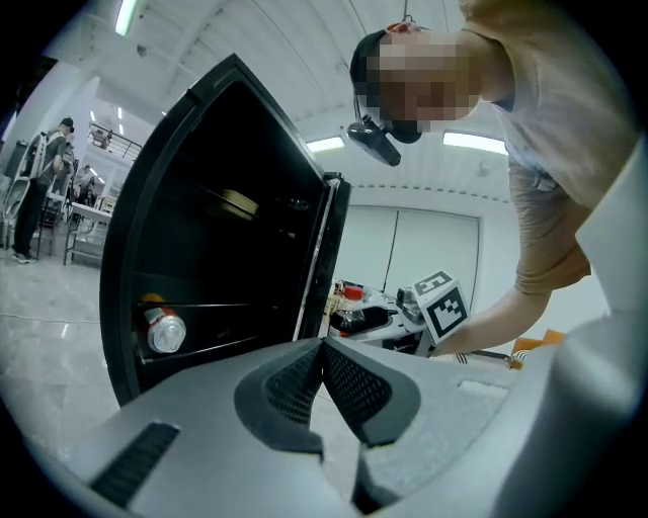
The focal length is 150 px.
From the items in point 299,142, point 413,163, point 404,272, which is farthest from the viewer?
point 404,272

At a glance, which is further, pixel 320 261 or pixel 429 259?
pixel 429 259

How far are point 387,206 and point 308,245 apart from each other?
3.393 metres

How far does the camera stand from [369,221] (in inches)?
136.14

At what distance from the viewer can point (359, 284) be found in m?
3.317

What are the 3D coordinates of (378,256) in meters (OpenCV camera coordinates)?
(1.187, -0.041, 3.274)

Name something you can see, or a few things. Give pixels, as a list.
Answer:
- tall black fridge (204, 232)

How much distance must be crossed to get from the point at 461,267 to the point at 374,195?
2.438 meters

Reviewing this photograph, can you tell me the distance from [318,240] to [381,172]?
119.85 inches

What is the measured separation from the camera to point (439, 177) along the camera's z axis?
2246 millimetres

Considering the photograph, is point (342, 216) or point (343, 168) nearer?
point (342, 216)

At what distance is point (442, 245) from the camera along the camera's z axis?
2725 millimetres

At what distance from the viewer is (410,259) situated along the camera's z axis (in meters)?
2.984

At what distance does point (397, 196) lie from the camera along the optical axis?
3.063 meters

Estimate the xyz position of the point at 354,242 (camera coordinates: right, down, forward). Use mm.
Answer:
(714, -377, 3535)

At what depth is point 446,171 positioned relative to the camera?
204.8 centimetres

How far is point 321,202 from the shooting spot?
0.399m

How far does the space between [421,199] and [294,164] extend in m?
3.475
